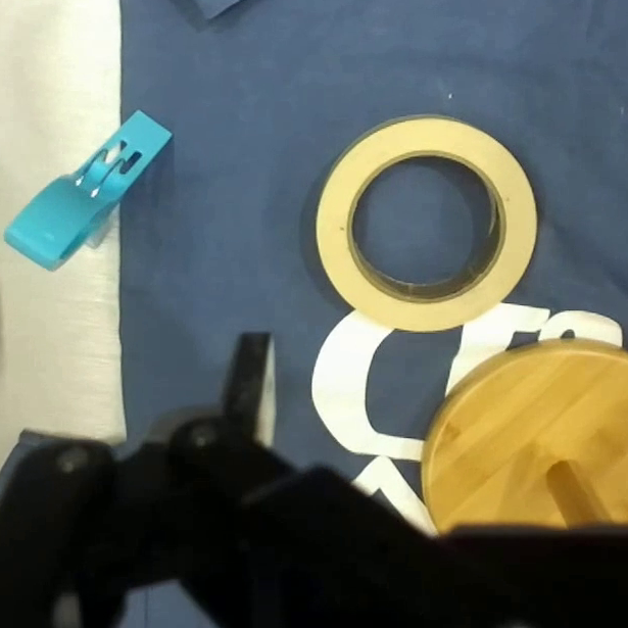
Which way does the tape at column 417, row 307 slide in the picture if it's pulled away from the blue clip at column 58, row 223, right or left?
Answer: Right.
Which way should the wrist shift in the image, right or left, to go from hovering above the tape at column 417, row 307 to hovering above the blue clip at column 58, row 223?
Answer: Left.
